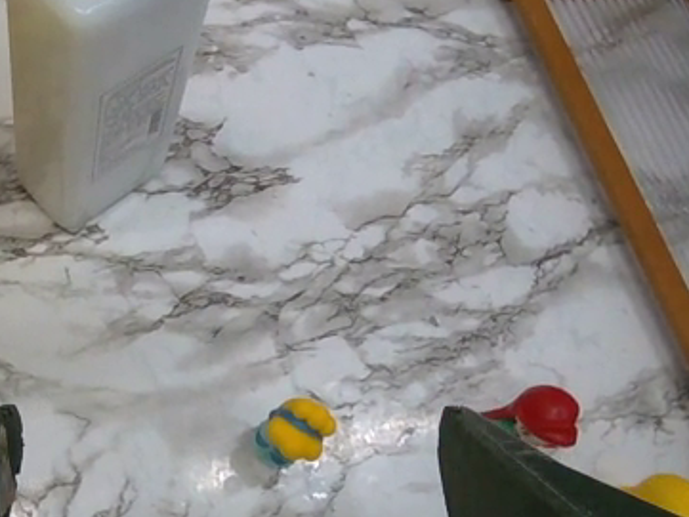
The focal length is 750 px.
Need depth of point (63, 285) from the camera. 38.2 cm
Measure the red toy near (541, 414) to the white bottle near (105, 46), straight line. 27.8 cm
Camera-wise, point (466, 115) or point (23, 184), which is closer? point (23, 184)
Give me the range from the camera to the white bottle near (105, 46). 28.0 cm
